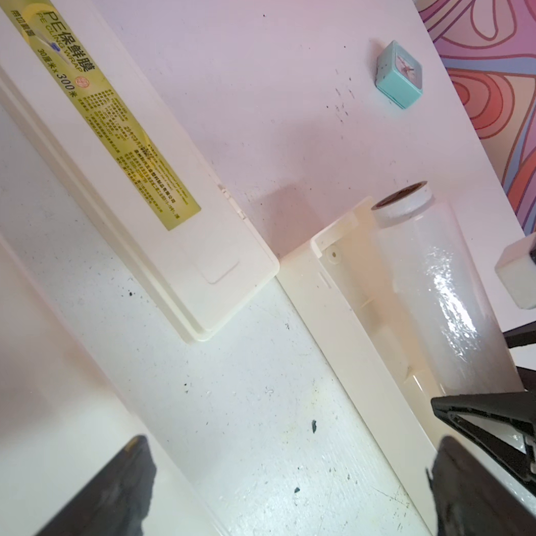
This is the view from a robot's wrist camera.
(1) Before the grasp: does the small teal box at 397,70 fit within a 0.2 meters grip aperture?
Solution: Yes.
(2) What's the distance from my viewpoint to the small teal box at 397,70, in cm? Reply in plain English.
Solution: Along the camera's viewing axis, the small teal box at 397,70 is 44.1 centimeters out.
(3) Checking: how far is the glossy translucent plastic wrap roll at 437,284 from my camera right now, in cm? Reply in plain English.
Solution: Measured from the camera, the glossy translucent plastic wrap roll at 437,284 is 23.7 centimeters away.
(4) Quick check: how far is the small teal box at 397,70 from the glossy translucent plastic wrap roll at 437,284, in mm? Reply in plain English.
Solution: The glossy translucent plastic wrap roll at 437,284 lies at a distance from the small teal box at 397,70 of about 322 millimeters.
